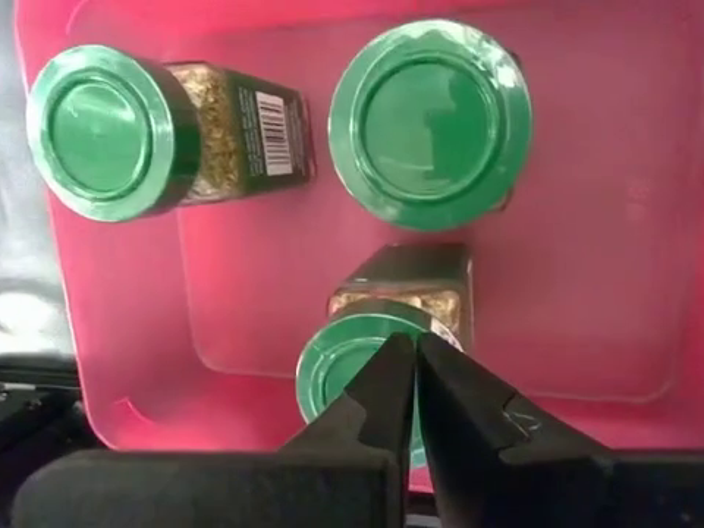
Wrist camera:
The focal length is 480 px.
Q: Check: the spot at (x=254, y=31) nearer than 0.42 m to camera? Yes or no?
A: yes
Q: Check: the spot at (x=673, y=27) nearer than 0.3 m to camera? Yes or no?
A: yes
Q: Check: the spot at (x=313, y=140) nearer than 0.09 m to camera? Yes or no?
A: no
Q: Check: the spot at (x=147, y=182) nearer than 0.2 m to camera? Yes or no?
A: yes
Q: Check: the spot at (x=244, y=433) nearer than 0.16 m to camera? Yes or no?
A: no
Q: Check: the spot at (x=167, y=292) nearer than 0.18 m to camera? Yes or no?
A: no
